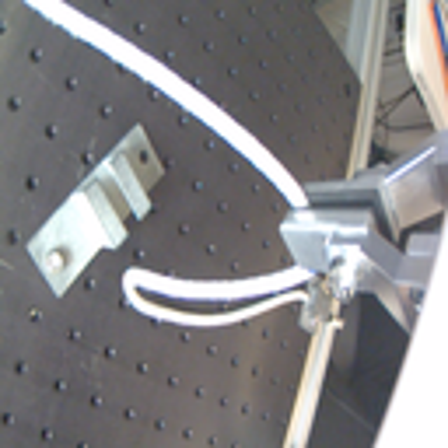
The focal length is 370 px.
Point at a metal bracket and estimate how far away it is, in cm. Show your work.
Location: (92, 218)
Edges: (44, 274), (154, 156)
Size in the image = √((154 - 44)² + (274 - 156)²) = 161 px
Physical size ≈ 8.8 cm
Depth = focal length · physical size / size in the image = 370 · 8.8 / 161 = 20.2 cm
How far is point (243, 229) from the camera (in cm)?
28.5
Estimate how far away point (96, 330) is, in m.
0.21
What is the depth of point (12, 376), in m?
0.18
